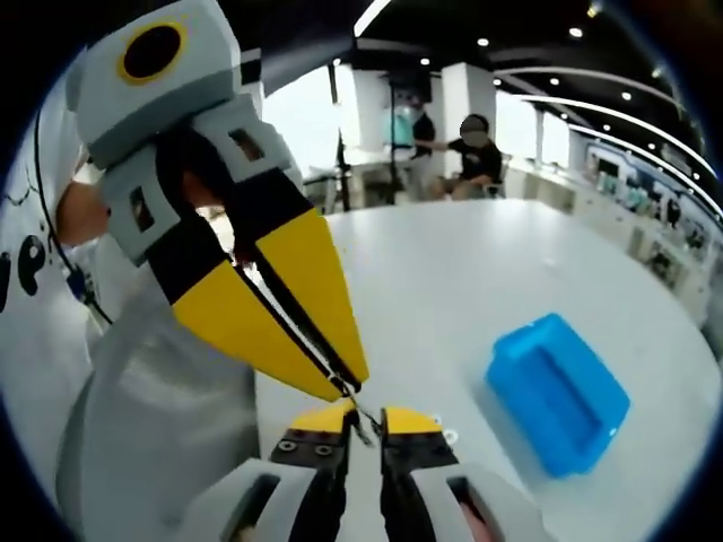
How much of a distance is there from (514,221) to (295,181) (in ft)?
2.49

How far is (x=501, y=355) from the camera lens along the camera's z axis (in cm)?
19.4

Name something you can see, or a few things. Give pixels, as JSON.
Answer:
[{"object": "washer", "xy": [450, 436]}, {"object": "tweezers", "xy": [301, 329]}]

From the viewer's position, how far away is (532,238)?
20.56 inches

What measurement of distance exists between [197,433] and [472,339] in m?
0.34

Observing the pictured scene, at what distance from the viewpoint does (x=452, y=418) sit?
19.8 centimetres

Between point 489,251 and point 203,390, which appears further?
point 489,251

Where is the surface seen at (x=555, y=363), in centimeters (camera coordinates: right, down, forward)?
(24.3, 9.9, 21.9)

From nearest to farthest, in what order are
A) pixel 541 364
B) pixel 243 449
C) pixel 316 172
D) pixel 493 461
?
pixel 493 461 < pixel 243 449 < pixel 541 364 < pixel 316 172

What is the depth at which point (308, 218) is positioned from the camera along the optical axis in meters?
0.07

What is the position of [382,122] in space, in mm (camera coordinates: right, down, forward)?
(139, -1282, 1539)

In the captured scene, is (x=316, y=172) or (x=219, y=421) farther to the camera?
(x=316, y=172)

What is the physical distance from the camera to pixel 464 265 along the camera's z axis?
42.3 cm

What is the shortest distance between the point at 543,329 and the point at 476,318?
102mm

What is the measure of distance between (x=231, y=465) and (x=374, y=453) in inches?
5.69

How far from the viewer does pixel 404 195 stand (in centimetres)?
207.6

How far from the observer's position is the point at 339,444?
6.6cm

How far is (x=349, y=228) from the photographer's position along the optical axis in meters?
0.59
